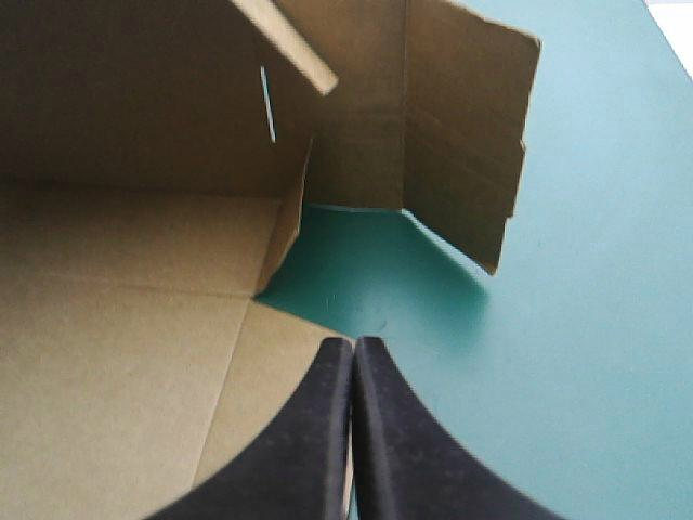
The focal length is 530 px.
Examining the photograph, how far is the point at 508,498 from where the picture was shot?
0.209 feet

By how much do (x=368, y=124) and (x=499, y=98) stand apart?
0.10 m

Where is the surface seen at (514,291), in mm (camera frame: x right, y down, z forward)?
(126, 42, 397)

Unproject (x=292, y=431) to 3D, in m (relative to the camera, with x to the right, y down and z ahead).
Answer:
(-0.008, 0.029, 0.080)

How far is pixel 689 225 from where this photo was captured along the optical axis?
16.62 inches

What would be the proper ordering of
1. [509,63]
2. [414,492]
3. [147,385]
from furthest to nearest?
[147,385] > [509,63] > [414,492]

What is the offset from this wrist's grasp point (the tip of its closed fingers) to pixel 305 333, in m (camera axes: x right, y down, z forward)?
(-0.029, 0.038, 0.258)

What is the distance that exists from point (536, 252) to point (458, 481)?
375 mm

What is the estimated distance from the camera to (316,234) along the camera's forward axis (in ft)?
1.45

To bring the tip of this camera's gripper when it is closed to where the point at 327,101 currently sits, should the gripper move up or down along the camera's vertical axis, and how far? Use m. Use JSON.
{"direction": "up", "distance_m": 0.120}

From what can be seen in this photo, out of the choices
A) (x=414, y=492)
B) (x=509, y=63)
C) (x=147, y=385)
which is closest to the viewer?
(x=414, y=492)

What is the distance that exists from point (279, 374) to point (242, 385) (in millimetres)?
26

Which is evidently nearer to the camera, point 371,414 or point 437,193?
point 371,414

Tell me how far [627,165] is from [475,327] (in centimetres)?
21.4

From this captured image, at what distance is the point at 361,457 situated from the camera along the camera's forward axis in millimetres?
93

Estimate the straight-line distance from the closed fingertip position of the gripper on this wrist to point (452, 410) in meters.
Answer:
0.25

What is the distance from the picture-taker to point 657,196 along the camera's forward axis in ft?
1.45

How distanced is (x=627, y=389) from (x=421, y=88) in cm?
23.4

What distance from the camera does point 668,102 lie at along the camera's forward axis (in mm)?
510

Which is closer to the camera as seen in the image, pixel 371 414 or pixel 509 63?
pixel 371 414

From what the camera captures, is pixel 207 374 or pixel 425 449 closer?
pixel 425 449

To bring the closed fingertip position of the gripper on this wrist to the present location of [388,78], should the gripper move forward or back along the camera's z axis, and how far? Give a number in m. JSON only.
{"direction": "forward", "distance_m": 0.207}

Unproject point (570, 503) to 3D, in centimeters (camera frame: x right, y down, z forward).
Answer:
(12.9, 15.5, 31.1)

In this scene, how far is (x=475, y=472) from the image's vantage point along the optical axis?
70mm

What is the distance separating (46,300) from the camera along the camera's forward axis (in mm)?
409

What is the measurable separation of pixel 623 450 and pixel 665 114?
1.064ft

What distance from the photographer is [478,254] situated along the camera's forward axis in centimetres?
39.4
